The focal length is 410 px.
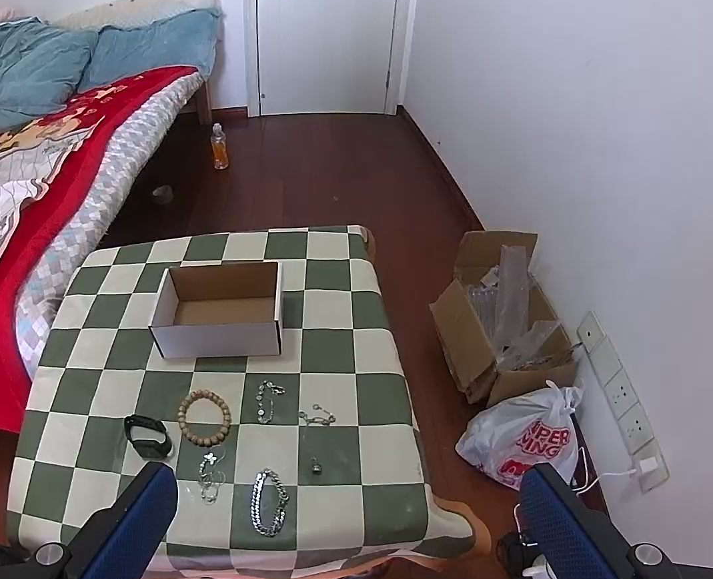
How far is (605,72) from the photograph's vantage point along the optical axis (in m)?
0.72

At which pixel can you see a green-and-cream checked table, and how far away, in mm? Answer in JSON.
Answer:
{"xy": [364, 496], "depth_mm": 419}

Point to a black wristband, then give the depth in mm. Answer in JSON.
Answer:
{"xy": [147, 436], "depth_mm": 444}

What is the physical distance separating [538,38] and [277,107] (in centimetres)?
175.7

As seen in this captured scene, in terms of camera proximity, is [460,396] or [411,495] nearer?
[411,495]

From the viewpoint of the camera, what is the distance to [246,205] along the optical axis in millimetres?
1604

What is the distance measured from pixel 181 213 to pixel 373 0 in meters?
1.61

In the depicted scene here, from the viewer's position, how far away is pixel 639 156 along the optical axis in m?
0.67

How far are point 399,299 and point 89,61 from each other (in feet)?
6.52

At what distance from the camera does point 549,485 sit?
0.09m

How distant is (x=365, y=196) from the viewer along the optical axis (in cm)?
170.6

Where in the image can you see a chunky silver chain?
[269,502]

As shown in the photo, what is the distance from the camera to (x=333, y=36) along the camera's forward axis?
2067 millimetres

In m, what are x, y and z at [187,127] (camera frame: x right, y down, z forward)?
(-1.013, -1.021, 2.230)

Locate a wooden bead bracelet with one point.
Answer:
(204, 417)

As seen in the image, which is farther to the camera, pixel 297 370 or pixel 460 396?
pixel 460 396

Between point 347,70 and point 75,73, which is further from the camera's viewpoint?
point 347,70

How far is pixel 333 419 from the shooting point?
19.20 inches

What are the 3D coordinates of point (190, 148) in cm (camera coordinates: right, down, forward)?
(-87.7, -78.2, 199.9)

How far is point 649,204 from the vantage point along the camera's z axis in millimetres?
661

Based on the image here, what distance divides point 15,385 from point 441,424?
96.6 centimetres
